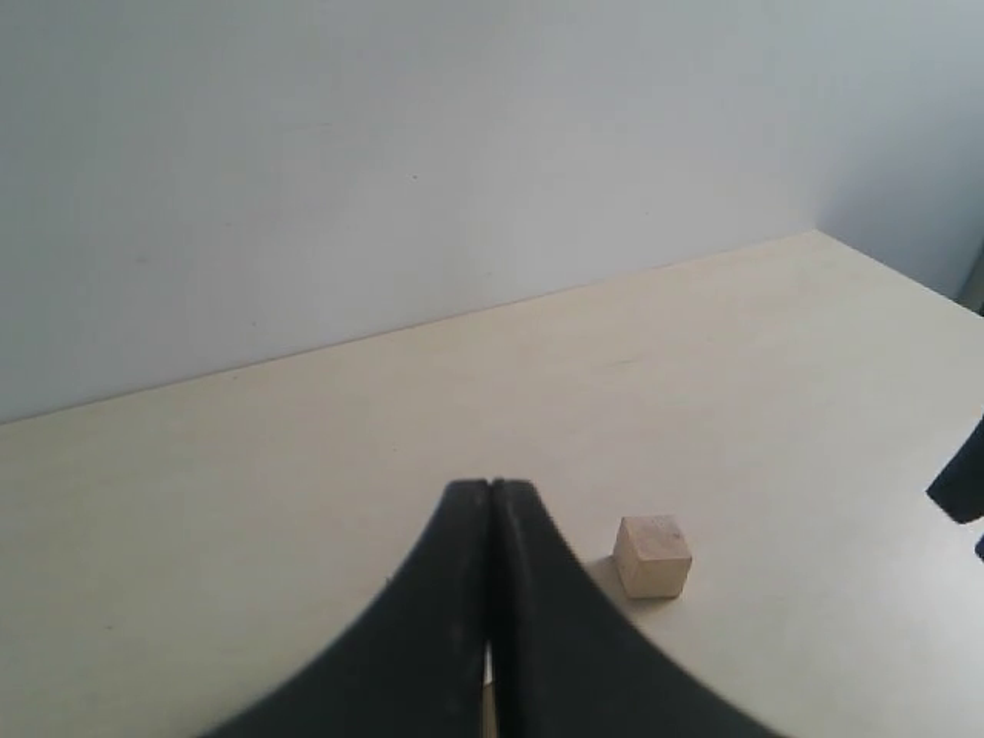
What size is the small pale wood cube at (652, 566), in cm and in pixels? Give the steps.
Actual size ≈ 5.4 cm
Edges: (652, 517), (652, 597)
Apparent size = 597 - 517 = 80 px
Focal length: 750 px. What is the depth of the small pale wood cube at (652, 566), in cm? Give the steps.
Distance from the camera = focal length × actual size / apparent size = 750 × 5.4 / 80 = 50.6 cm
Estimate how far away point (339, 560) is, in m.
0.528
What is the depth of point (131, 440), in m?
0.606
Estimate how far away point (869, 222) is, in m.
1.108
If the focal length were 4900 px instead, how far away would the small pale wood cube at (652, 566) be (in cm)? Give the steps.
Distance from the camera = focal length × actual size / apparent size = 4900 × 5.4 / 80 = 330.8 cm
